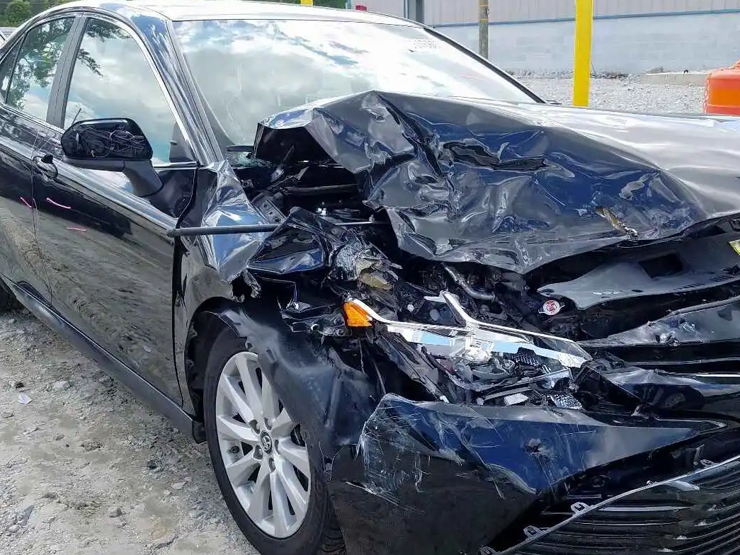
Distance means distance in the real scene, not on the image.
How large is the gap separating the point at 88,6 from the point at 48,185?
33.0 inches

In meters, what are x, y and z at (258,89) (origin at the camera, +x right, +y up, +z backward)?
(-0.41, 0.69, -3.25)

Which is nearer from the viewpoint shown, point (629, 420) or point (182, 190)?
point (629, 420)

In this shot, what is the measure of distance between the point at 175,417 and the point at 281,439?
70 centimetres

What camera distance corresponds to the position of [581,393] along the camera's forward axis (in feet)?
6.69

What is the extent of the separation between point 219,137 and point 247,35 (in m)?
0.70

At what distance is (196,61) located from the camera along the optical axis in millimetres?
3244

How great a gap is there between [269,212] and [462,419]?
3.27 feet

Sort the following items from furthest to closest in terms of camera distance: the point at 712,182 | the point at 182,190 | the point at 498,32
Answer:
the point at 498,32 > the point at 182,190 > the point at 712,182

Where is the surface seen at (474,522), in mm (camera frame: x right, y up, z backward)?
(244, -574, -1996)

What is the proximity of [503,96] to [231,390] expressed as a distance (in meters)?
1.86

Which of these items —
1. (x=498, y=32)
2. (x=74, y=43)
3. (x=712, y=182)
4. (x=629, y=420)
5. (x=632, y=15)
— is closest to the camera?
(x=629, y=420)

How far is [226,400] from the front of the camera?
278 cm

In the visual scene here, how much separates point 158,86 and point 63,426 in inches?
62.2

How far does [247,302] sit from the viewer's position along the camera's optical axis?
2588 millimetres

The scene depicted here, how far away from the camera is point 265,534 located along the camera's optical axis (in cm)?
266

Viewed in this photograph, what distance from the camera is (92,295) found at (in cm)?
357

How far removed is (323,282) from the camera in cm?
239

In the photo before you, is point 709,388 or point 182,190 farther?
point 182,190

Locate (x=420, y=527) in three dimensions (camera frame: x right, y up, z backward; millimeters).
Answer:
(123, -601, -2052)

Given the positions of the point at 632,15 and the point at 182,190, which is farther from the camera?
the point at 632,15

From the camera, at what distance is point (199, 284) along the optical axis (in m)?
2.73

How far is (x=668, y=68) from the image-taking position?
68.6 feet
